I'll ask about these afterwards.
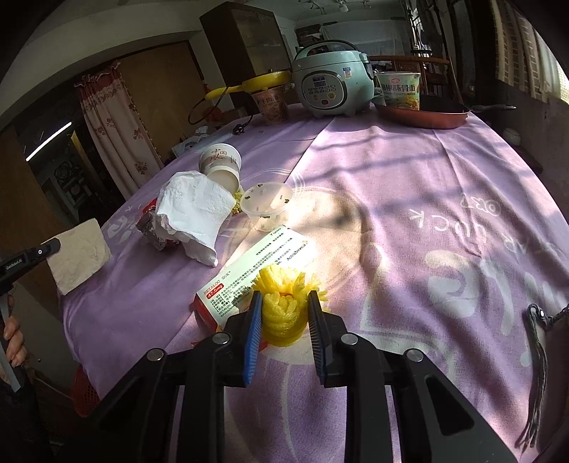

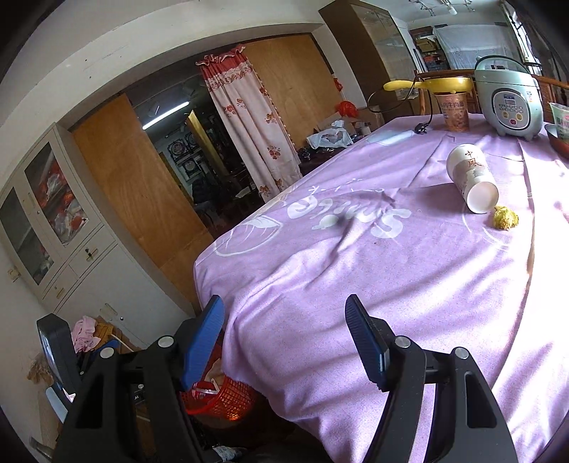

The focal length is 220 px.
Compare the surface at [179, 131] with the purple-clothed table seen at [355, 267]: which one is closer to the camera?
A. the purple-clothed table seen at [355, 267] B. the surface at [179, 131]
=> A. the purple-clothed table seen at [355, 267]
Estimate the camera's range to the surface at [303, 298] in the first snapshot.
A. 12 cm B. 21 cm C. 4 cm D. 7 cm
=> A. 12 cm
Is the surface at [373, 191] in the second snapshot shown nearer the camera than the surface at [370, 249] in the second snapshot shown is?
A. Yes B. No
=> B. No
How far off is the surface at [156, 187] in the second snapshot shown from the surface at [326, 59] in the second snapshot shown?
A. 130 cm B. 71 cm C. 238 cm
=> C. 238 cm
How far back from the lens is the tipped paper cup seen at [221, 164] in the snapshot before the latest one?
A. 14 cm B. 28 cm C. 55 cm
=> B. 28 cm
